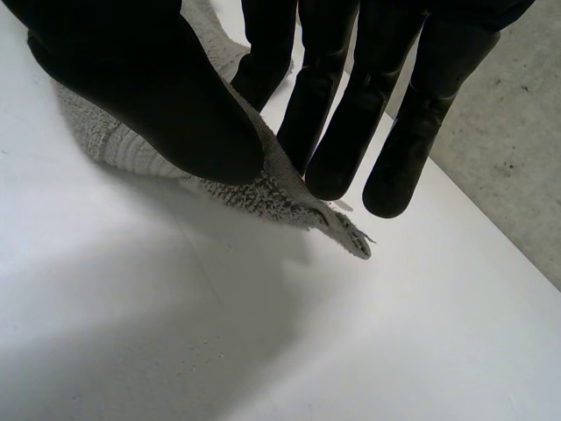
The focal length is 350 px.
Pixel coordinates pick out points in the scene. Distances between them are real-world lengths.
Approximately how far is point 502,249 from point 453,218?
10.7 cm

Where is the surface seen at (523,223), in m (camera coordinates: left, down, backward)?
(-0.382, 0.024, -0.531)

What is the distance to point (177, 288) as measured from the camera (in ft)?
0.517

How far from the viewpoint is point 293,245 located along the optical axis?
22.4cm

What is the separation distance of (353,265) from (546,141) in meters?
0.450

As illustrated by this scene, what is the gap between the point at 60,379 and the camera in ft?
0.373

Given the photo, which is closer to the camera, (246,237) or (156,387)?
(156,387)

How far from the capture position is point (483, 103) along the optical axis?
554mm

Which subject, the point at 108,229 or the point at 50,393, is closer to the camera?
the point at 50,393

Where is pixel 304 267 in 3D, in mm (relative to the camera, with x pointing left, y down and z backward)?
(-17, 37, -215)

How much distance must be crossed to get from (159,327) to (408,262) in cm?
22.1

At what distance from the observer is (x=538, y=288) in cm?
45.6

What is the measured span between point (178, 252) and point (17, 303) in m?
0.067

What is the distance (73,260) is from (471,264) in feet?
1.239

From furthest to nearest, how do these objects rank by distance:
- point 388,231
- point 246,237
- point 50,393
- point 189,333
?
1. point 388,231
2. point 246,237
3. point 189,333
4. point 50,393

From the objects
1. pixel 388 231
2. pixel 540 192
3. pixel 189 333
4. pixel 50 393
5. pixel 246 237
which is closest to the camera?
pixel 50 393

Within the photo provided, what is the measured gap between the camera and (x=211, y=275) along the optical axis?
6.79 inches

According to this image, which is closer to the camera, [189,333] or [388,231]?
[189,333]

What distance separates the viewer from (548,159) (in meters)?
0.504

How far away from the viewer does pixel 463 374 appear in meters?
0.231

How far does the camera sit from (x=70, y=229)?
5.89 inches

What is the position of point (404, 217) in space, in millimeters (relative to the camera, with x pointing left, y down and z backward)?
(-131, 10, -355)

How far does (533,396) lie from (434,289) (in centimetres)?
10.3
